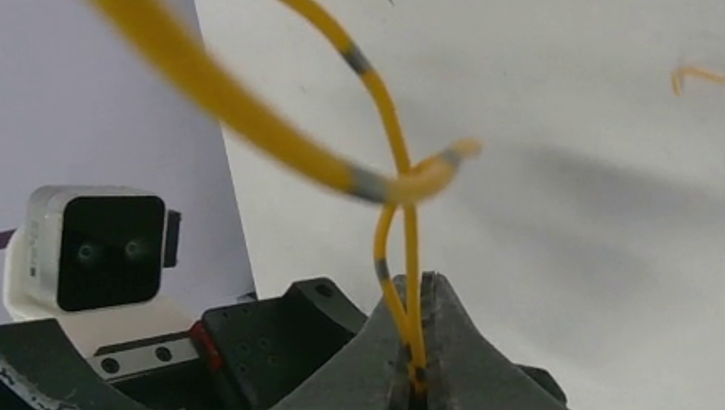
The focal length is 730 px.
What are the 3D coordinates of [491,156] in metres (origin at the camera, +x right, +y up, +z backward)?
(0.062, 0.023, -0.342)

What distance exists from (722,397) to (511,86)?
0.506 ft

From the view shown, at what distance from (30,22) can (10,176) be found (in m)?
0.13

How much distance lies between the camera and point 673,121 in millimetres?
249

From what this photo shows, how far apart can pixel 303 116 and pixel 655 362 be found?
0.963ft

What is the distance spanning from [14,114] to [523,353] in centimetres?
48.3

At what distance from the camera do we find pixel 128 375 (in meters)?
0.23

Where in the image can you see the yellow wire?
[134, 17]

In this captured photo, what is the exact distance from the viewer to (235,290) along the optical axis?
0.77 m

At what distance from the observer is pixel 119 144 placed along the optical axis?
2.231 ft

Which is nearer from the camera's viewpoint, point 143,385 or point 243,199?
point 143,385

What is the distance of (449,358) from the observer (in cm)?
9.5

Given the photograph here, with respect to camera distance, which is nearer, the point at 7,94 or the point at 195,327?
the point at 195,327

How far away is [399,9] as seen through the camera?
0.37 meters

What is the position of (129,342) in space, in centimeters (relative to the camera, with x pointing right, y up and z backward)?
(-7.8, -4.6, -25.1)

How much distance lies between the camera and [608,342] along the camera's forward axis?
1.015ft

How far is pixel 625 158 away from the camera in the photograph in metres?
0.27

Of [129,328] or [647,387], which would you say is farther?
[647,387]
